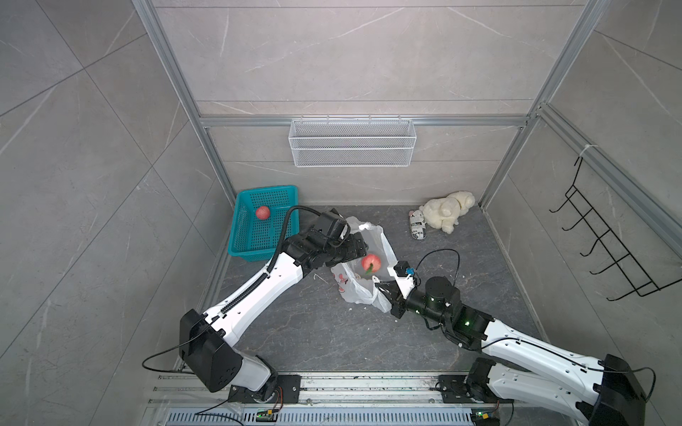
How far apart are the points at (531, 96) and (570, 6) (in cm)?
23.8
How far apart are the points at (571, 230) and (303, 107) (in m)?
0.942
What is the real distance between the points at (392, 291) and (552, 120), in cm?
76.1
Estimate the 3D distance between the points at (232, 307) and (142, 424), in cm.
61.0
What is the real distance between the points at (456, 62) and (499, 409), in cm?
102.9
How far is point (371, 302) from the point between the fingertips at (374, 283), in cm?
5.8
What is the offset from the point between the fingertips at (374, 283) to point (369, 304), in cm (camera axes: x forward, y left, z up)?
1.6, 1.5, -6.2
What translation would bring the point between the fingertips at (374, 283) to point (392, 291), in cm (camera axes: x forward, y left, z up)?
-6.7, -3.8, -0.5
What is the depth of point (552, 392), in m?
0.516
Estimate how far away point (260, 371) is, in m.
0.611
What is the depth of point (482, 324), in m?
0.555
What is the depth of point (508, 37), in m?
0.759
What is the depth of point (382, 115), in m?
0.923
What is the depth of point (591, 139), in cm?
73.2
